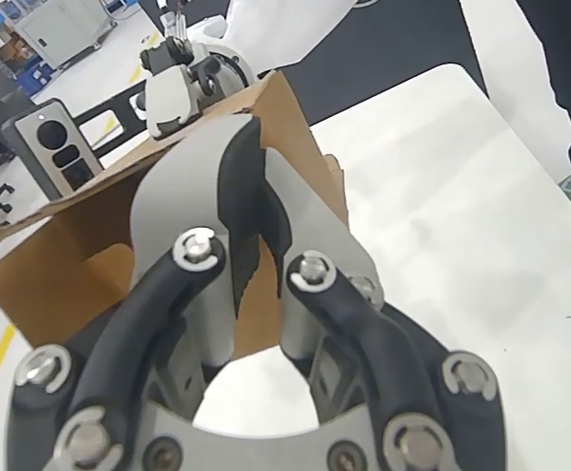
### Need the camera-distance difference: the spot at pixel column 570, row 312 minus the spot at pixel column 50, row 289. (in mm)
My estimate is 214 millimetres.

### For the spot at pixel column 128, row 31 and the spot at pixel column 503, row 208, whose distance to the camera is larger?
The farther one is the spot at pixel column 128, row 31.

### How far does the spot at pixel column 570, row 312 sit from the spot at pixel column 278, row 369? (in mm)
Around 264 millimetres.

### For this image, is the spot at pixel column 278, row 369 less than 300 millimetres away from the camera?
No

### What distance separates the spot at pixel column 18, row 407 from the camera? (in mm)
About 70 millimetres.

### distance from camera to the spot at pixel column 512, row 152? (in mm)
It's about 469 millimetres away.

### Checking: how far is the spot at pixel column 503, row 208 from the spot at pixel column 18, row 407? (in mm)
I'd say 453 millimetres.

